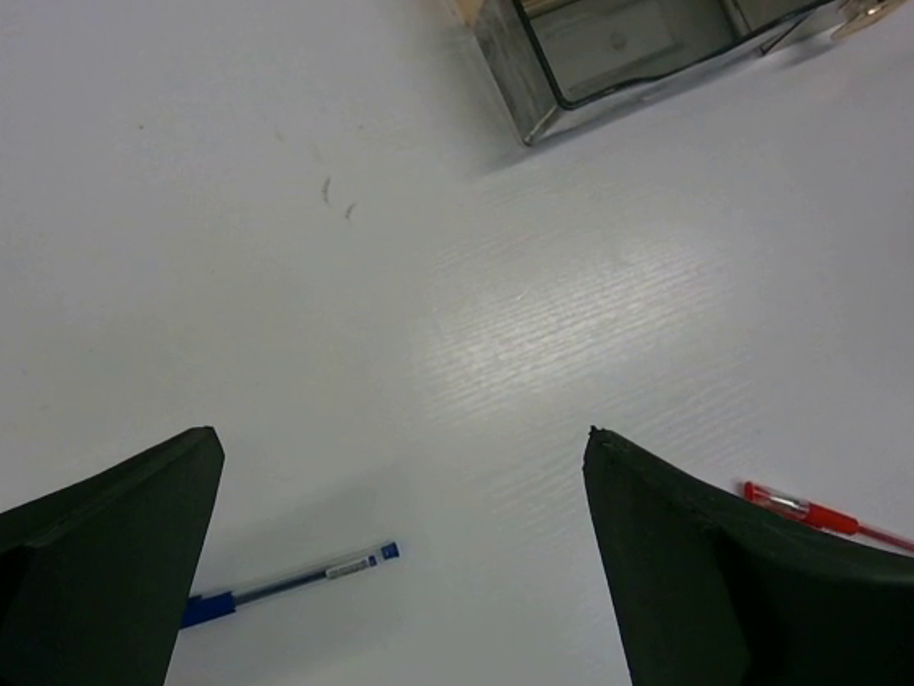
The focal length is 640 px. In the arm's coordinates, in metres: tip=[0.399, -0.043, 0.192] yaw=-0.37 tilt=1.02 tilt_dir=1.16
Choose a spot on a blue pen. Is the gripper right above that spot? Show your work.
Blue pen: at (202, 608)
Where the gripper would land: (384, 453)
Offset right in the image ≈ -0.088 m
Offset up in the image ≈ -0.074 m
Image right, in the arm's axes = (cos(yaw), sin(yaw)) = (cos(-0.37), sin(-0.37)) = (0.932, -0.362)
Image up, in the arm's axes = (-sin(yaw), cos(yaw)) = (0.362, 0.932)
Move = offset right × image right + offset up × image up = -0.088 × (0.932, -0.362) + (-0.074) × (0.362, 0.932) = (-0.109, -0.037) m
New position = tip + move = (0.399, -0.043) + (-0.109, -0.037) = (0.290, -0.080) m
Distance to move = √((-0.109)² + (-0.037)²) = 0.115 m
Lined up (within 0.02 m)? 0.115 ≥ 0.02, so no
